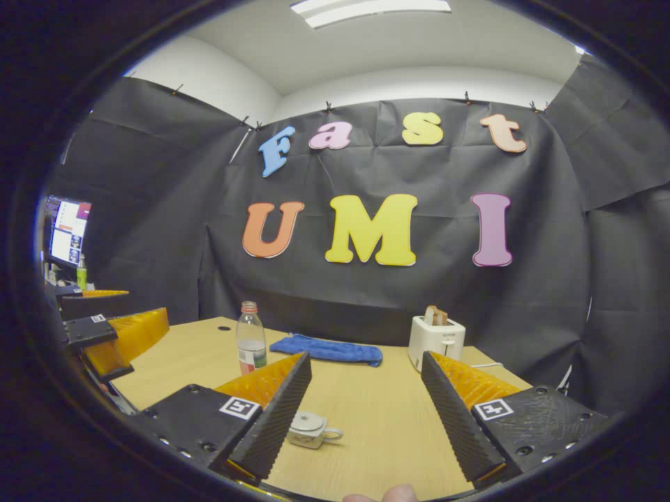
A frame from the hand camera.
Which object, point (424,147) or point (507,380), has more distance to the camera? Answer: point (424,147)
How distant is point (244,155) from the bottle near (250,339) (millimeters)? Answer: about 1354 mm
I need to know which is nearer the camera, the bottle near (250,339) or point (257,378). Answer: point (257,378)
